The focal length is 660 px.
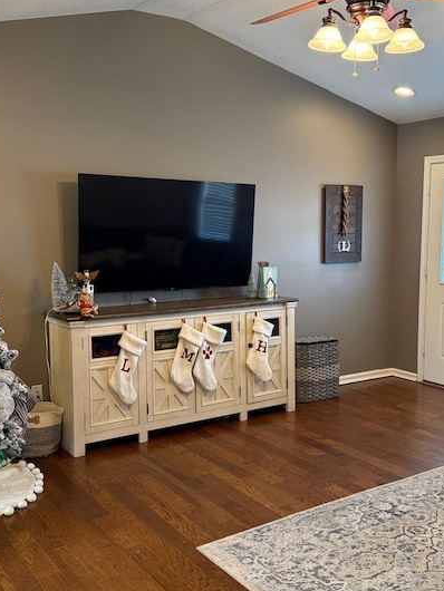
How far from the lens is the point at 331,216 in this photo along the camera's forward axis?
578 cm

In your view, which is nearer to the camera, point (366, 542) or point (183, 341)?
point (366, 542)

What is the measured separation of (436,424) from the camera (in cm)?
483

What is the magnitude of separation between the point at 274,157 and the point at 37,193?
2.01 m

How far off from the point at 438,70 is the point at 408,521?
3.25 metres

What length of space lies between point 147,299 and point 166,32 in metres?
1.96

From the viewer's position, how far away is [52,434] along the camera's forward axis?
4166 mm

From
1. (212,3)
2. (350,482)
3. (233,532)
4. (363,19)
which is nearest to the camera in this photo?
(363,19)

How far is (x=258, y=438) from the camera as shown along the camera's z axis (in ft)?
14.9

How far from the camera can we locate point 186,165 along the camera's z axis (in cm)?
500

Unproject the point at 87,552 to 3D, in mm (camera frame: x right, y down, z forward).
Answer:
(-598, 1148, 2976)

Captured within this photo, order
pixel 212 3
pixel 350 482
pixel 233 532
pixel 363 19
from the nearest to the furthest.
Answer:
pixel 363 19
pixel 233 532
pixel 350 482
pixel 212 3

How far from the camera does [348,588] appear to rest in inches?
105

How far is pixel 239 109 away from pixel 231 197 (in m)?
0.75

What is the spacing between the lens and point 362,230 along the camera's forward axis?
6.04 metres

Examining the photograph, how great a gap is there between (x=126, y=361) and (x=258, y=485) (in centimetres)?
119

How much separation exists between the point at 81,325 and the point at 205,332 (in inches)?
35.6

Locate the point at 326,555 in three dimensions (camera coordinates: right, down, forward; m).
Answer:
(0.47, 1.16, 2.91)

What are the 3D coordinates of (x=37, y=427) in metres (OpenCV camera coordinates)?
(-1.13, 0.81, 4.10)

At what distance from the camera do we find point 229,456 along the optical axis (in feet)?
13.7

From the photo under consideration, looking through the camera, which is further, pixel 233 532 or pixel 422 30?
pixel 422 30

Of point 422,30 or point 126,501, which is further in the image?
point 422,30

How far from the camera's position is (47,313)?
4447 millimetres
